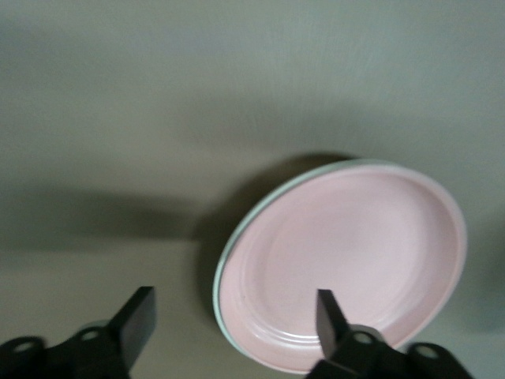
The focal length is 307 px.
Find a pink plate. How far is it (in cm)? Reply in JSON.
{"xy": [347, 260], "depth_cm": 25.3}
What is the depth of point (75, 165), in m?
0.184
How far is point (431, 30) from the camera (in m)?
0.207
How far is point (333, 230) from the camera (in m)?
0.238
